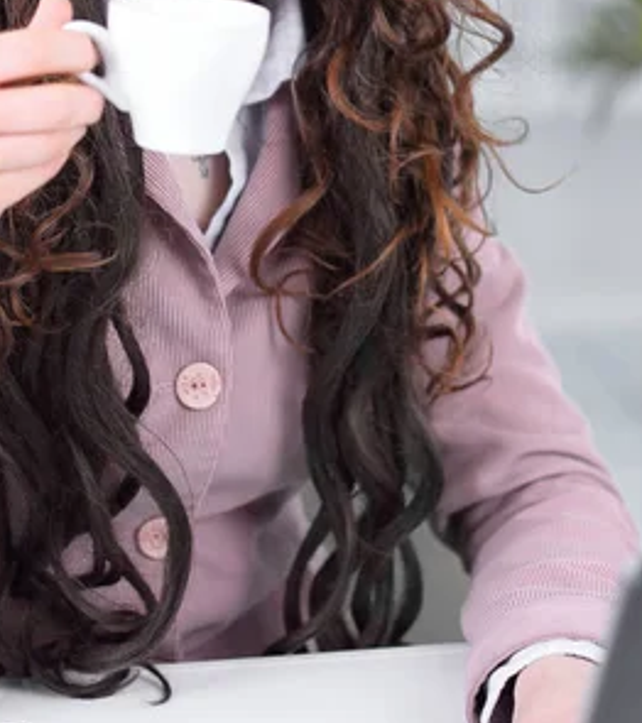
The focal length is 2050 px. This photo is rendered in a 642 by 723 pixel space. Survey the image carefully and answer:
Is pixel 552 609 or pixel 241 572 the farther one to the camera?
pixel 241 572

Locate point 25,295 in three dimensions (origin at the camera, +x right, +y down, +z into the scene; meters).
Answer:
(-0.20, -0.04, 1.35)

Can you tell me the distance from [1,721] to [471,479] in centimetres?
45

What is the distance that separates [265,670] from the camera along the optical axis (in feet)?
4.14

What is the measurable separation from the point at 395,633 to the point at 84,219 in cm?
40

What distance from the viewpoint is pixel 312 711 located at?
1.21 m

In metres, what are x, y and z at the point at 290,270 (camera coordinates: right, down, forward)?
(-0.02, -0.06, 1.44)

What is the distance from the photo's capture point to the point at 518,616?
4.20 feet

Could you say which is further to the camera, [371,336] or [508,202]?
[508,202]

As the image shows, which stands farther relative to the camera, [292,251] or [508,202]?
[508,202]

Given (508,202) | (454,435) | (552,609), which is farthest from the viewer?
(508,202)

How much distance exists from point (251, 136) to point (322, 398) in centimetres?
20

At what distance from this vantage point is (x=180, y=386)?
1388mm

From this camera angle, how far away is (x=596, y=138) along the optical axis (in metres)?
4.14

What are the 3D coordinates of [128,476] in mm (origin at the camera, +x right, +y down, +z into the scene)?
(-129, 77, 1376)

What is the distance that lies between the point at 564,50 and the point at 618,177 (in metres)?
0.60

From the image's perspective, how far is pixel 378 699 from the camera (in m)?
1.23

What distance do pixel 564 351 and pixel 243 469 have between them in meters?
2.67

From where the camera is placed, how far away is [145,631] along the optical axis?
1290 mm

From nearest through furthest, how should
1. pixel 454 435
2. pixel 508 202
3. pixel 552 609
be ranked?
pixel 552 609
pixel 454 435
pixel 508 202

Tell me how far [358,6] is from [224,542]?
0.41 metres

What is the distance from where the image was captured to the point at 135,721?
1176 millimetres

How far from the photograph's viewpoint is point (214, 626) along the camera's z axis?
1.54m
